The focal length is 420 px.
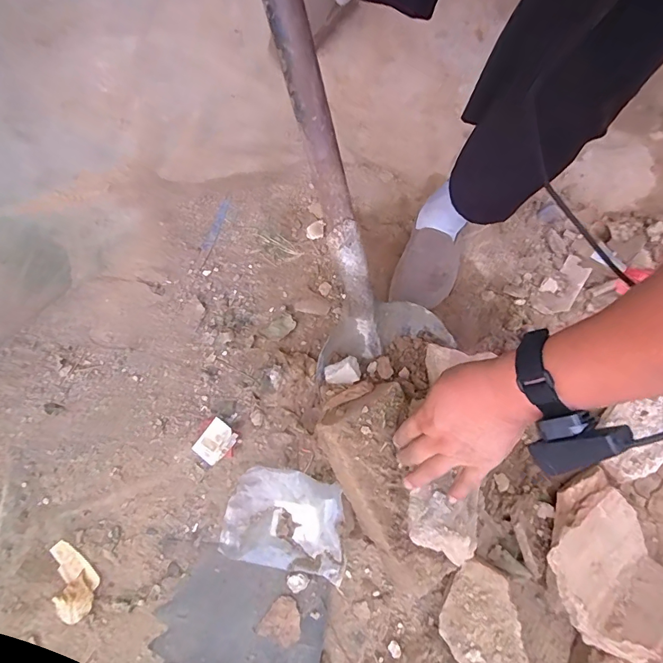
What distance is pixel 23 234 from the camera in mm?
720

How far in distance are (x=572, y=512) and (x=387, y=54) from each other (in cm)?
89.5

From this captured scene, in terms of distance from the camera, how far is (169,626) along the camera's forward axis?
523mm

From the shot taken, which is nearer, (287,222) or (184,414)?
(184,414)

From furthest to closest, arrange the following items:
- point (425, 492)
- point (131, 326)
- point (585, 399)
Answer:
point (131, 326)
point (425, 492)
point (585, 399)

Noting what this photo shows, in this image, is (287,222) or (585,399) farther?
(287,222)

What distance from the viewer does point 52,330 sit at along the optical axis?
67.8cm

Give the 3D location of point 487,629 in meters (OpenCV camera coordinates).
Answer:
(0.181, 0.346, 0.490)

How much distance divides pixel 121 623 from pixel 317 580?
24.9 cm

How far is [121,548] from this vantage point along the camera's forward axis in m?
0.560

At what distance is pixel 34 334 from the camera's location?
2.200ft

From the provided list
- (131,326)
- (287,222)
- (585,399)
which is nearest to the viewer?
(585,399)

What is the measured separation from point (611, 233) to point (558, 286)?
0.176 meters

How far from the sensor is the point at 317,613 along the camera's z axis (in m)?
0.529

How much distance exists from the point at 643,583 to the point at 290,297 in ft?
2.033

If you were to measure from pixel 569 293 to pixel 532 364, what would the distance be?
17.96 inches

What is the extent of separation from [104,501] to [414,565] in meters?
0.421

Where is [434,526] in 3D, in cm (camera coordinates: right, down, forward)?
(10.7, 20.2, 43.7)

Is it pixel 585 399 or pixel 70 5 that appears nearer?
pixel 585 399

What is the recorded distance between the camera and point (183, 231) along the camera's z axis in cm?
75.1

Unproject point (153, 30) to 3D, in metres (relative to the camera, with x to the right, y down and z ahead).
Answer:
(-0.340, -0.574, 0.802)

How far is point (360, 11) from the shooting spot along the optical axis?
846 millimetres

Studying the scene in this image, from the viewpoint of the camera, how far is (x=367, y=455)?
0.494 meters
